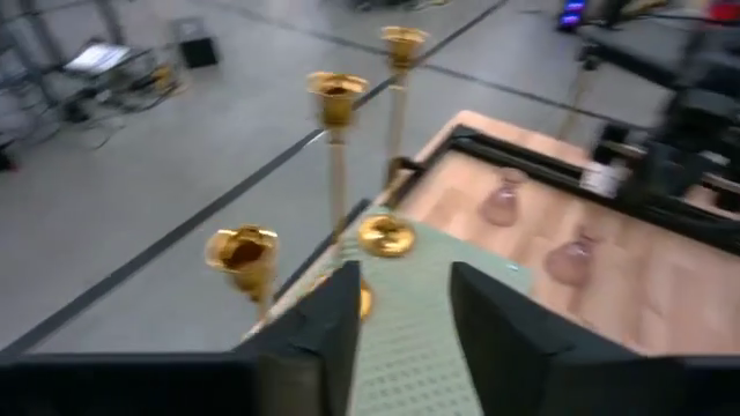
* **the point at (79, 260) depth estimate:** 1.61 m.
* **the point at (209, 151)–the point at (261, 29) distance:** 1.97 m.
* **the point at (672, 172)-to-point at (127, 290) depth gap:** 1.07 m.
